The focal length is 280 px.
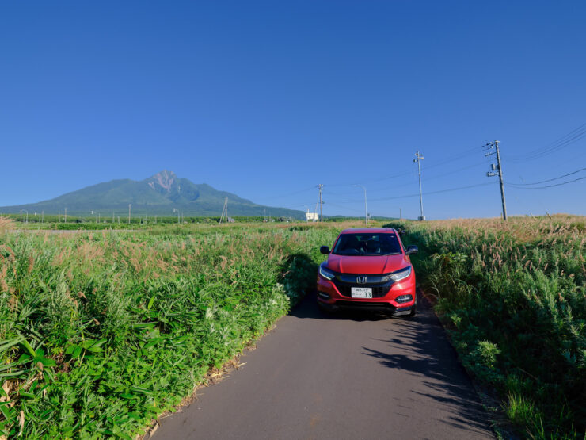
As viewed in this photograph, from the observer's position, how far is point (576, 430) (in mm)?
2498

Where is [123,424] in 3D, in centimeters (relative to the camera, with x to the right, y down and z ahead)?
(-138, 165, 225)

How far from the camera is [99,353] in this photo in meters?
2.41

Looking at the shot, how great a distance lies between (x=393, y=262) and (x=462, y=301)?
66.9 inches

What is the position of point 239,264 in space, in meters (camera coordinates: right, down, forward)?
(-1.09, 0.91, 5.68)

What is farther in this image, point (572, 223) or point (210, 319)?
point (572, 223)

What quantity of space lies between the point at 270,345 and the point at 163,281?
2108 mm

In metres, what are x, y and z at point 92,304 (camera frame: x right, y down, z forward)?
(-1.86, 0.78, 2.57)

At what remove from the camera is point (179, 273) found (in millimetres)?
5117

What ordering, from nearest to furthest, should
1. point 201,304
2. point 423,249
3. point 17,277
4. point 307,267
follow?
point 17,277, point 201,304, point 307,267, point 423,249

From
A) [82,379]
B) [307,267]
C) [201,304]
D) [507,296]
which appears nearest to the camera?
[82,379]

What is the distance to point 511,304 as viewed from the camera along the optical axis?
15.6ft

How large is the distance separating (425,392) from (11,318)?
13.1 feet

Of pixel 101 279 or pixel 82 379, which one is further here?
pixel 101 279

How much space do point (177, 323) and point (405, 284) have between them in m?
4.14

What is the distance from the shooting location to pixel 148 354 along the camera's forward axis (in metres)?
2.62

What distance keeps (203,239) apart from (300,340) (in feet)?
19.1

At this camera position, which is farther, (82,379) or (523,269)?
(523,269)

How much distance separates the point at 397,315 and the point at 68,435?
17.1ft

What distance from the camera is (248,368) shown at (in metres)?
3.80

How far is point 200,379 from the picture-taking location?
320cm

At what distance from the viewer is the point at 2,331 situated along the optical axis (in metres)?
2.00

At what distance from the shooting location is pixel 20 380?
2051 mm
